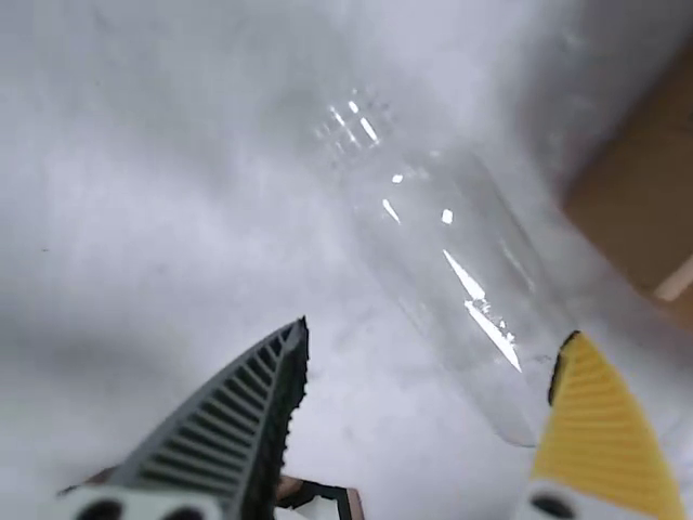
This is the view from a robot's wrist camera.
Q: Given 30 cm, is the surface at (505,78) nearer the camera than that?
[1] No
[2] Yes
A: [2]
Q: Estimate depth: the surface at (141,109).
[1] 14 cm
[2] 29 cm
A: [1]
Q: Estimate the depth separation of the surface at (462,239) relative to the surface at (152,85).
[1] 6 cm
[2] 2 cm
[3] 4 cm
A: [2]
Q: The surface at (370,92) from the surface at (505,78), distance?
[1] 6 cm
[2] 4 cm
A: [2]
